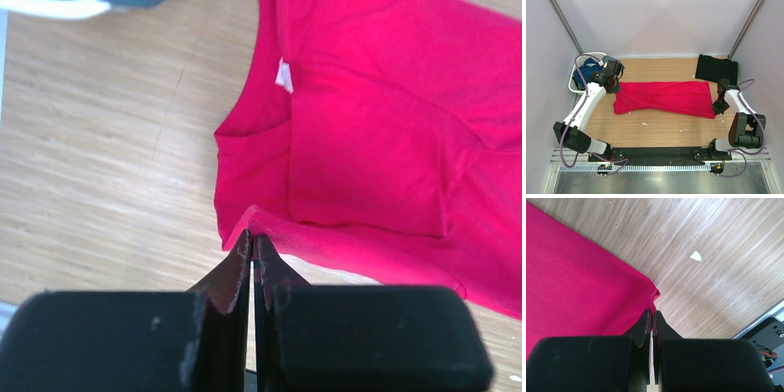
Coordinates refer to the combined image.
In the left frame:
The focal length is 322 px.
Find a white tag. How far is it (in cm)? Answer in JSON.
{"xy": [284, 74], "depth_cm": 31.1}
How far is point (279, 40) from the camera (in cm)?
30.2
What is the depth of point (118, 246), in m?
0.376
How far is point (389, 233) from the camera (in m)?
0.340
